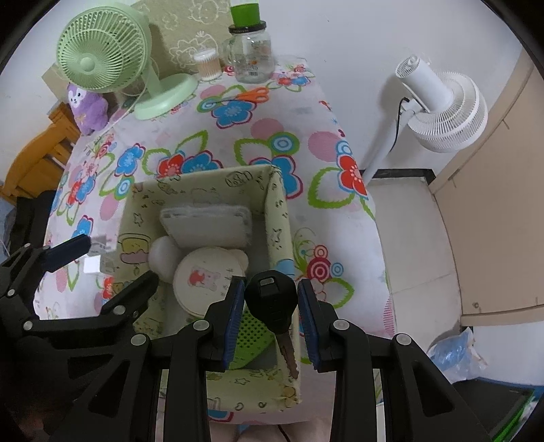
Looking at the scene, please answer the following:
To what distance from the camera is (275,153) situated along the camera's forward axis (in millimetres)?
294

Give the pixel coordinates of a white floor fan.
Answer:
(439, 105)

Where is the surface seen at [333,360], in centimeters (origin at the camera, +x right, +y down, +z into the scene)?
(2.3, 4.6, 6.3)

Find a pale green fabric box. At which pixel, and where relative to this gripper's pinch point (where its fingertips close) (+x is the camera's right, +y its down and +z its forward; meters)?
(277, 218), offset (0.004, -0.047, 0.026)

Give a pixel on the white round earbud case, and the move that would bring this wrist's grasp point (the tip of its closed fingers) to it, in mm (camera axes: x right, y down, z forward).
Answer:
(163, 257), offset (-114, -11, 71)

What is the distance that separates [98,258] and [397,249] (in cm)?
117.0

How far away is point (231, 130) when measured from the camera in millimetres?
319

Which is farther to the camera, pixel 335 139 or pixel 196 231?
pixel 335 139

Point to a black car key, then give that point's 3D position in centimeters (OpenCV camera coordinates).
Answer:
(272, 301), at (0.1, 4.0, 11.7)

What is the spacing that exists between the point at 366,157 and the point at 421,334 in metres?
0.959

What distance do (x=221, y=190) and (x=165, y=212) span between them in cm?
5.9

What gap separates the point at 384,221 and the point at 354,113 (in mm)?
618

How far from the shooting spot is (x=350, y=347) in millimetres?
63

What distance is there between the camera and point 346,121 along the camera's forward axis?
0.665 metres

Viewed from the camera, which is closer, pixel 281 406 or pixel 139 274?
pixel 281 406

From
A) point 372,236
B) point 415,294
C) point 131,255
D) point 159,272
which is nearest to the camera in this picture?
point 131,255

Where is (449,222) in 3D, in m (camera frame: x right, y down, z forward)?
(1.073, -0.059, 0.909)

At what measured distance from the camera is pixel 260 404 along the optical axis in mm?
112

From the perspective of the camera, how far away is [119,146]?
1.138 feet

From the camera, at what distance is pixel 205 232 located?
0.194 m

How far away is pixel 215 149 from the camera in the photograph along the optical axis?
0.307 m
